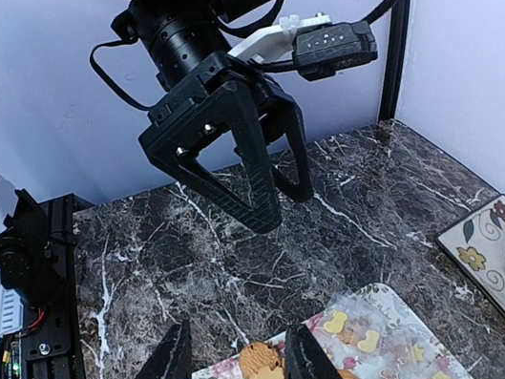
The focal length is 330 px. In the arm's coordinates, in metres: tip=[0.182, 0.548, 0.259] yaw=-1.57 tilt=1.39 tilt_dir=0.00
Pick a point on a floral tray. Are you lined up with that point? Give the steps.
Floral tray: pixel (410, 363)
Spot straight below the gripper: below the picture
Offset right in the picture ≈ 0.175 m
Offset up in the picture ≈ 0.057 m
Picture right, in the arm's axes = (cos(yaw), sin(yaw)) = (cos(-1.57), sin(-1.57)) = (0.001, -1.000)
Picture up, in the arm's axes = (-sin(yaw), cos(yaw)) = (1.000, 0.001)
Move = offset right × picture right + offset up × picture up = 0.175 × (0.001, -1.000) + 0.057 × (1.000, 0.001) = (0.057, -0.175) m
New position = tip + move = (0.182, 0.548) + (0.057, -0.175) = (0.239, 0.373) m
Distance to move = √(0.057² + (-0.175)²) = 0.184 m
Lined up (within 0.02 m)? 0.184 ≥ 0.02, so no
